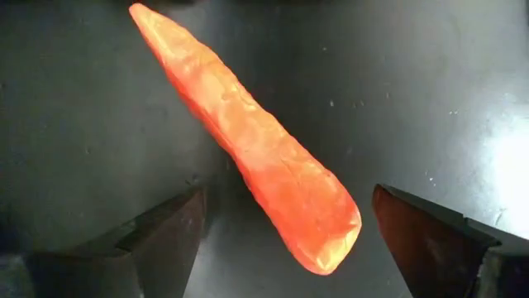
### Determine how far the end effector tips are from the carrot at 247,149. Reply in plain English.
2.8 centimeters, roughly.

